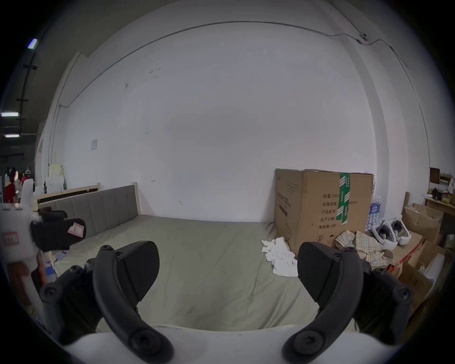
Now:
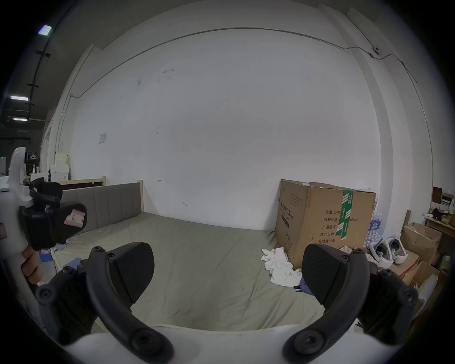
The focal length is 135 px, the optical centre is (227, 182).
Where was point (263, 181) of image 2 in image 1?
[257, 172]
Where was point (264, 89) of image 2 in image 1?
[251, 80]
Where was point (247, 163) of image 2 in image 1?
[240, 155]
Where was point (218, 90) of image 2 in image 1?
[205, 85]
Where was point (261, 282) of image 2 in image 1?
[263, 274]
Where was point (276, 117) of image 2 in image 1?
[265, 107]
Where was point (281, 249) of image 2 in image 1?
[282, 238]
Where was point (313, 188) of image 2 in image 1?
[308, 172]
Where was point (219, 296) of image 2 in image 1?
[221, 292]
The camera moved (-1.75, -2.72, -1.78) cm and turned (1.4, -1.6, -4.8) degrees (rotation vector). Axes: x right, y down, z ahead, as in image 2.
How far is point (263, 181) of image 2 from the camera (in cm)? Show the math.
Match in image 1: (257, 172)
Lens distortion: small
Without the rotation = (257, 172) rotated by (-1.4, 1.6, 4.8) degrees = (262, 178)
Parallax in y = 178 - 181 = -3 px, too small to triangulate
Depth ~ 119.4 cm
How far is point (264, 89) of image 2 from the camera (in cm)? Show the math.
Match in image 1: (251, 80)
Lens distortion: too large to triangulate
Depth ~ 111.5 cm
